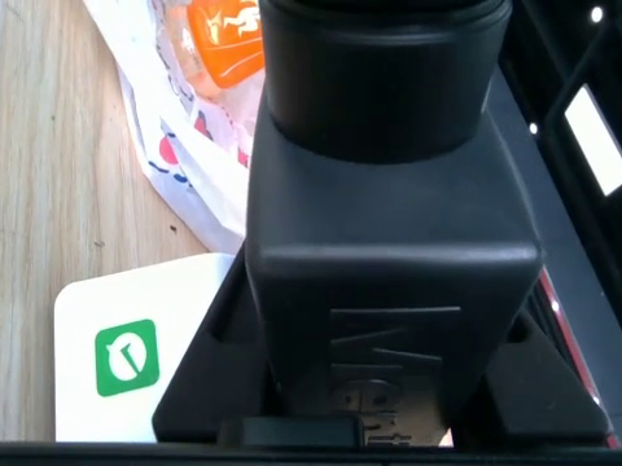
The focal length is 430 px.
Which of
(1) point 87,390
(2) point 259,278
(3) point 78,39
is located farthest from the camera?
(3) point 78,39

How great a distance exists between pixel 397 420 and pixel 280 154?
5.6 cm

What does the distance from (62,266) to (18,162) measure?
0.123ft

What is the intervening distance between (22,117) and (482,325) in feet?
0.547

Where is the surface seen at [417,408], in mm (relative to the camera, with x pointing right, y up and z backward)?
(20, -33, -79)

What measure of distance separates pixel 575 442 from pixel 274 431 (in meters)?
0.047

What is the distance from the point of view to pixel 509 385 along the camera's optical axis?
7.4 centimetres

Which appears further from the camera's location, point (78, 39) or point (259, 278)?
point (78, 39)

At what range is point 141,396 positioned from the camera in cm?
11.9

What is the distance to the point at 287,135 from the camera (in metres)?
0.063

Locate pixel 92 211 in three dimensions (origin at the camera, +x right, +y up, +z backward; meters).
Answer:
(-0.088, 0.009, -0.176)

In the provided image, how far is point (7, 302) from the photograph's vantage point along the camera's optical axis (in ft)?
0.417

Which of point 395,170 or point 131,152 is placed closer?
point 395,170

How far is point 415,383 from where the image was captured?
7.2 cm

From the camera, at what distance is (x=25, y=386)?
4.90 inches

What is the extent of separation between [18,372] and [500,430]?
4.98 inches

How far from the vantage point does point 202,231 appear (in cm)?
25.6

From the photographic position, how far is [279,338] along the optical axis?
0.063 metres

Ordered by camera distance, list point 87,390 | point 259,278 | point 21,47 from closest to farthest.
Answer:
point 259,278
point 87,390
point 21,47

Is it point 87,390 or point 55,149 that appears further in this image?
point 55,149

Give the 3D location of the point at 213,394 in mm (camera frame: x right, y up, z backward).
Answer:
(-17, -28, -73)

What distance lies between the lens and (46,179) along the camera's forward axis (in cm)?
15.6

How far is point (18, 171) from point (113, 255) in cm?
4.8
